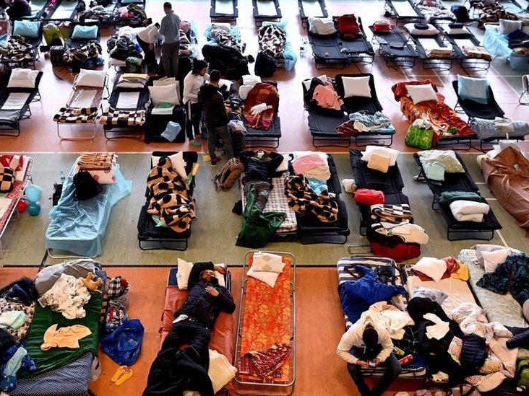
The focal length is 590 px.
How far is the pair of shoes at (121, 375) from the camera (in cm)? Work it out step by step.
Endpoints: (129, 367), (113, 383)
True size ≈ 28.3 cm
Apparent size = √((129 - 113)² + (383 - 367)²) = 23 px
Depth = focal length · true size / apparent size = 590 · 28.3 / 23 = 726.0 cm
